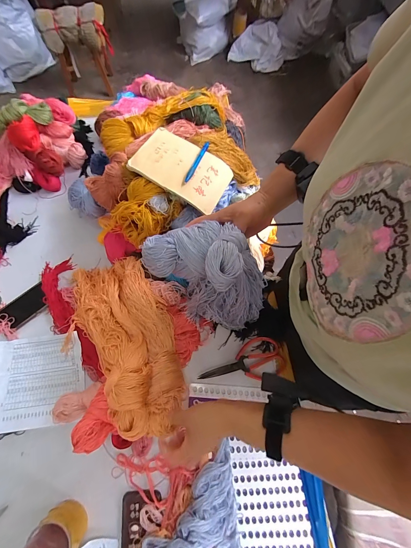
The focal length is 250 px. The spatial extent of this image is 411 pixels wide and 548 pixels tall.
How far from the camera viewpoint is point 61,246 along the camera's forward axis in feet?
2.288

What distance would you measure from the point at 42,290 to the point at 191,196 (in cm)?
45.5

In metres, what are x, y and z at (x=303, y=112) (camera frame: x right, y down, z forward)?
(0.712, -1.190, 1.916)

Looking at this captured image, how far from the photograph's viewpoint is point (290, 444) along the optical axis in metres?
0.322

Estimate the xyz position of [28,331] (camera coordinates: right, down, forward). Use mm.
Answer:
(-456, 146, 603)

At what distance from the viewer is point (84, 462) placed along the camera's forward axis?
0.509 metres

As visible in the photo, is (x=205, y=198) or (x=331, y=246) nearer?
(x=331, y=246)

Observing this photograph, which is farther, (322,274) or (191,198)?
(191,198)

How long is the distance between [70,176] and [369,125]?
864 mm

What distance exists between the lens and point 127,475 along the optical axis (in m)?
0.507

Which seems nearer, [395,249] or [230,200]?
[395,249]

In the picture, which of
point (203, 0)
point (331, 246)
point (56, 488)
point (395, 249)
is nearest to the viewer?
point (395, 249)

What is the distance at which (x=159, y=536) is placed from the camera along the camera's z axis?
456 millimetres

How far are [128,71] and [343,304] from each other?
2.473 metres

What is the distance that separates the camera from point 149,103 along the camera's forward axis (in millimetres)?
832

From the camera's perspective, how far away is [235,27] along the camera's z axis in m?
1.970

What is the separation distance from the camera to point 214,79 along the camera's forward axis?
209.2 cm

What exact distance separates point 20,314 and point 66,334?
16.0cm

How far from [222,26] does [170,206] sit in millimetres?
2299

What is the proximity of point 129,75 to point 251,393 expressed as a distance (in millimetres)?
2401

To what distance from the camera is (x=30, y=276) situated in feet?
2.200

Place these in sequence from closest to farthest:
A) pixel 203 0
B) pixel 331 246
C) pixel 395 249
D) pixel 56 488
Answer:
pixel 395 249 < pixel 331 246 < pixel 56 488 < pixel 203 0

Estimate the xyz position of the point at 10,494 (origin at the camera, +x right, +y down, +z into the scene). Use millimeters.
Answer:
(-403, 453, 477)
